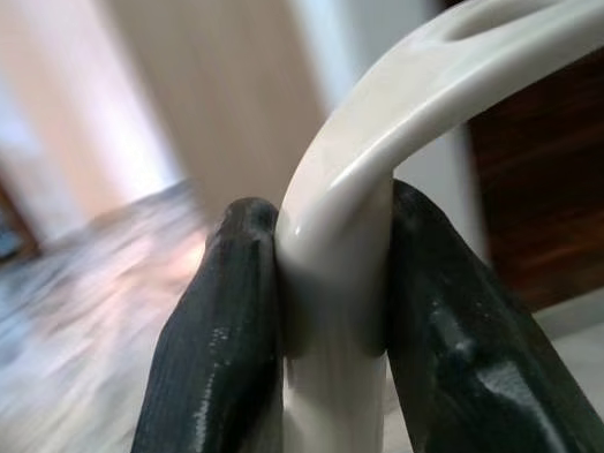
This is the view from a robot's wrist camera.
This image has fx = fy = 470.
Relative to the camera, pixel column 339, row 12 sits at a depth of 0.860 metres.
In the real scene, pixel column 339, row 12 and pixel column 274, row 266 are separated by 0.890 metres, point to point.
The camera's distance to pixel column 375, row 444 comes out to 0.104 metres.
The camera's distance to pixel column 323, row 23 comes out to 0.908 metres.
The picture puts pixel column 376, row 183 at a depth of 0.062 metres.
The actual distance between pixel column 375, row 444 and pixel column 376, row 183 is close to 0.069 metres.
